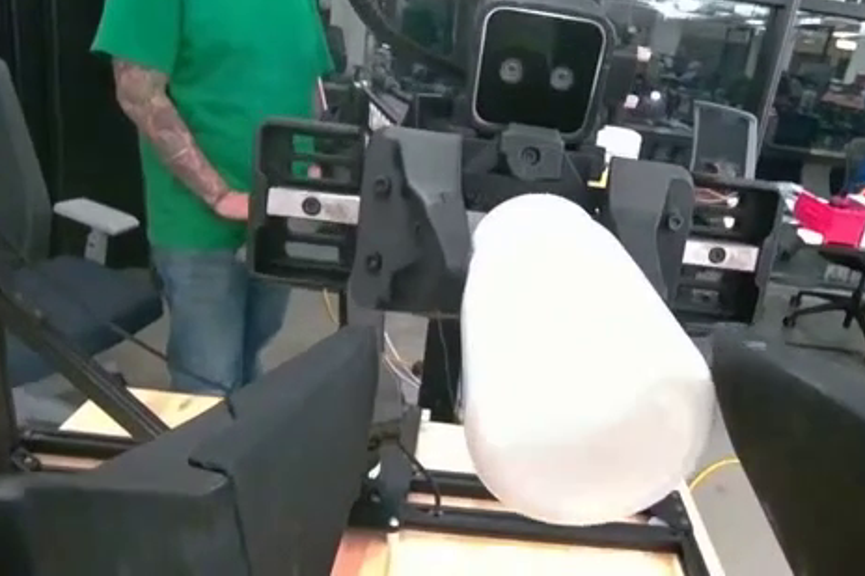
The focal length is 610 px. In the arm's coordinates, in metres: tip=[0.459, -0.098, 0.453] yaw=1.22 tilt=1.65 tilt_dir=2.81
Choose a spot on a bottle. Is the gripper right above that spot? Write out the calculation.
Bottle: at (588, 390)
Where the gripper would land: (556, 344)
Offset right in the image ≈ 0.004 m
Offset up in the image ≈ -0.019 m
Image right, in the arm's axes = (cos(yaw), sin(yaw)) = (cos(1.22), sin(1.22)) = (0.344, 0.939)
Image up, in the arm's axes = (-sin(yaw), cos(yaw)) = (-0.939, 0.344)
Move = offset right × image right + offset up × image up = 0.004 × (0.344, 0.939) + (-0.019) × (-0.939, 0.344) = (0.019, -0.003) m
Goal = tip + move = (0.459, -0.098) + (0.019, -0.003) = (0.478, -0.101) m
Length of the move = √(0.019² + (-0.003)²) = 0.019 m
Lined up (within 0.02 m)? 0.019 < 0.02, so yes
